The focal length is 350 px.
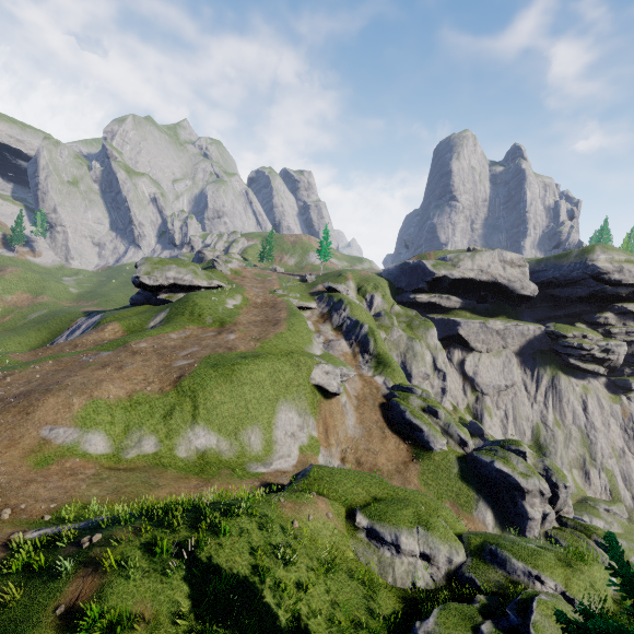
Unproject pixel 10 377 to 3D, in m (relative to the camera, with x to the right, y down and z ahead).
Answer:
(-23.93, 4.74, 26.37)

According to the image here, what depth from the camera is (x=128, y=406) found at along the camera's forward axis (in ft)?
80.0

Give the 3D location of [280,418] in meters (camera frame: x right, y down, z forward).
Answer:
(-3.05, 8.27, 28.57)

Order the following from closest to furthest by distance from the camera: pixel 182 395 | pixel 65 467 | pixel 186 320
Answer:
pixel 65 467, pixel 182 395, pixel 186 320

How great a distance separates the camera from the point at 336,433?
31.4 metres

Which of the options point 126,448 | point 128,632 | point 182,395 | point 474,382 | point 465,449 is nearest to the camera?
point 128,632

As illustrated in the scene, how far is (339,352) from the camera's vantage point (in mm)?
43872

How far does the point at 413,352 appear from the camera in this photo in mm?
54429

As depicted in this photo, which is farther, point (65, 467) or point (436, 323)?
point (436, 323)

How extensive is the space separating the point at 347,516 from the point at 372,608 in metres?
4.46

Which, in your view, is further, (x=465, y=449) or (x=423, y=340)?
(x=423, y=340)

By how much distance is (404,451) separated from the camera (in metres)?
32.0

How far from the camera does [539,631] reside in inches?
469

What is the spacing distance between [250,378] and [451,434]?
1919 cm

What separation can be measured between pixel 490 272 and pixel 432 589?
5865cm

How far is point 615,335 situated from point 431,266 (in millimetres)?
33676

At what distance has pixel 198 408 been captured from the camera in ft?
84.4

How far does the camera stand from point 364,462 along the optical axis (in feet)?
99.4

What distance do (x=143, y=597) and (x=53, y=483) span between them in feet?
36.7

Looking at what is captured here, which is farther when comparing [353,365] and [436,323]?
[436,323]

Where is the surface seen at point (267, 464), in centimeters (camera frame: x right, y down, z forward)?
(-369, 1076, 2557)

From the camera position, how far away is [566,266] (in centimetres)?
6510

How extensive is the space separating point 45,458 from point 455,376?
5793 centimetres
